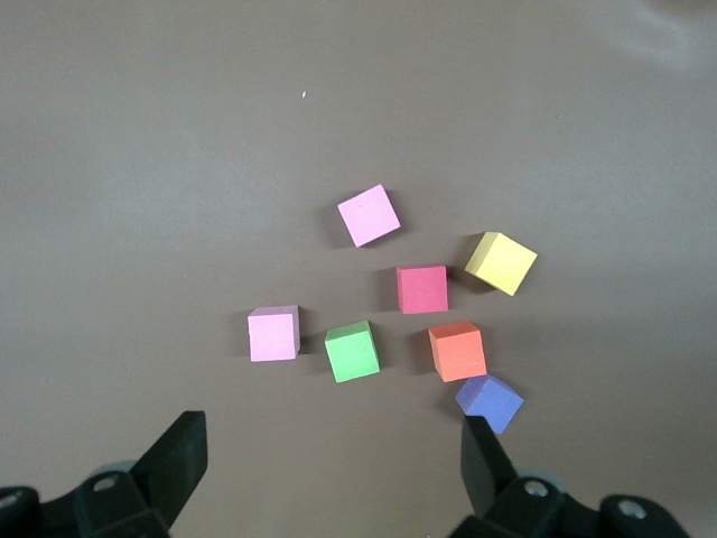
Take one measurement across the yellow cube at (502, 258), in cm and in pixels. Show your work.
Actual size ≈ 6.3 cm
Endpoints: (489, 283), (512, 241)
Apparent size = √((512 − 489)² + (283 − 241)²) = 48 px
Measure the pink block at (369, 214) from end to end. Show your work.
Actual size ≈ 6.2 cm
Endpoints: (347, 226), (390, 205)
Apparent size = √((390 − 347)² + (226 − 205)²) = 48 px
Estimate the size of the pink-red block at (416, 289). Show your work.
Actual size ≈ 6.4 cm
Endpoints: (398, 290), (446, 288)
Apparent size = √((446 − 398)² + (290 − 288)²) = 48 px
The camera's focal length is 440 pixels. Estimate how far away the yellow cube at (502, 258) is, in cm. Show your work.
Depth = focal length × actual size / apparent size = 440 × 6.3 / 48 = 57.8 cm
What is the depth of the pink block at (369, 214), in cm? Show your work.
Depth = focal length × actual size / apparent size = 440 × 6.2 / 48 = 56.8 cm
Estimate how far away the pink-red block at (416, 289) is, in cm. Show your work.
Depth = focal length × actual size / apparent size = 440 × 6.4 / 48 = 58.7 cm
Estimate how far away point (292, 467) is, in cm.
65.5
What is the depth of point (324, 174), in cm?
61.4
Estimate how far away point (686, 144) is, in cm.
62.3
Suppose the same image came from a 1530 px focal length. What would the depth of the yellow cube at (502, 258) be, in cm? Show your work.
Depth = focal length × actual size / apparent size = 1530 × 6.3 / 48 = 200.8 cm
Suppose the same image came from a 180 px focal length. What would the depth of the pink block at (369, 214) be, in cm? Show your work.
Depth = focal length × actual size / apparent size = 180 × 6.2 / 48 = 23.2 cm
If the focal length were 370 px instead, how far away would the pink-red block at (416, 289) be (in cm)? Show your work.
Depth = focal length × actual size / apparent size = 370 × 6.4 / 48 = 49.3 cm
